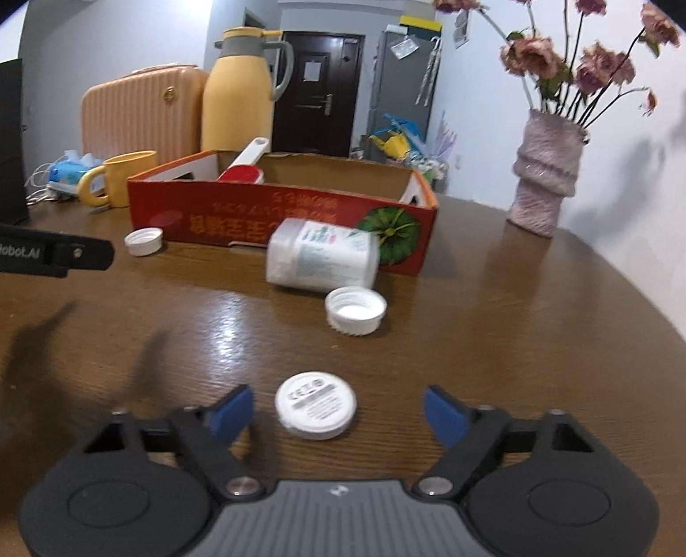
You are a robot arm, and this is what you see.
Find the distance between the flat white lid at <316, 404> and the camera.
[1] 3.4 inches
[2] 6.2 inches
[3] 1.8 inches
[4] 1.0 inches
2
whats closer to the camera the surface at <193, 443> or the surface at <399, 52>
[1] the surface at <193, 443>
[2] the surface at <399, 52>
1
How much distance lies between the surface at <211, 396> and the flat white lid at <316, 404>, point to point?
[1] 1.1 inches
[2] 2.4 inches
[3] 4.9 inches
2
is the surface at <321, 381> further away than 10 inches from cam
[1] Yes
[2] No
2
